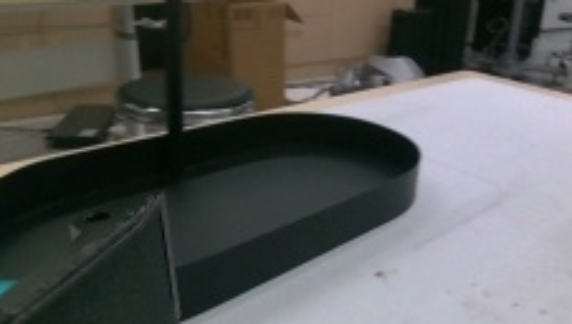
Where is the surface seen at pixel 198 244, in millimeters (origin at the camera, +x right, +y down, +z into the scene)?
(-49, 48, 331)

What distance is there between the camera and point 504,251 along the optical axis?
1.054ft

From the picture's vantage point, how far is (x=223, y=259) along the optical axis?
0.268 meters

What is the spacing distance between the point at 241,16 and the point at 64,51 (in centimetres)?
66.3

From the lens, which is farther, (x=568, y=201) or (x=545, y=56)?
(x=545, y=56)

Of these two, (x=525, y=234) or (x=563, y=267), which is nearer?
(x=563, y=267)

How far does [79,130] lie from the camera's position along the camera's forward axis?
2.195 metres

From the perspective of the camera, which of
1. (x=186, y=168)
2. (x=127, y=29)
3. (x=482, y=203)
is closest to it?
(x=482, y=203)

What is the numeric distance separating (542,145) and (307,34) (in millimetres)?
2526

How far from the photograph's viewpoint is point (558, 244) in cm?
33.0

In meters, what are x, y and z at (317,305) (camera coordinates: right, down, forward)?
(0.016, 0.072, 0.276)

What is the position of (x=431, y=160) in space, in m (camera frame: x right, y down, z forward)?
(0.125, -0.001, 0.459)

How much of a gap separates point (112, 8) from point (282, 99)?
32.55 inches

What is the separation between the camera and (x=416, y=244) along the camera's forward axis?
331 millimetres

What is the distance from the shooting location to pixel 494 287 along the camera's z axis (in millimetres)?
286

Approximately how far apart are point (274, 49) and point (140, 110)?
1238 mm

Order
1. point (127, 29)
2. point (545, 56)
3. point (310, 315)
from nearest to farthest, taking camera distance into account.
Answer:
point (310, 315), point (127, 29), point (545, 56)

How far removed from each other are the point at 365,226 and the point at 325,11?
9.054 feet

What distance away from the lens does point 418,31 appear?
2.948 m

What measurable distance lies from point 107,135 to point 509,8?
261.2cm

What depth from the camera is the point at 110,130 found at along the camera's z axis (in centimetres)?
216.3

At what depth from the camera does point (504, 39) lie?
3475 mm

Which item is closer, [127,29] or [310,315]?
[310,315]
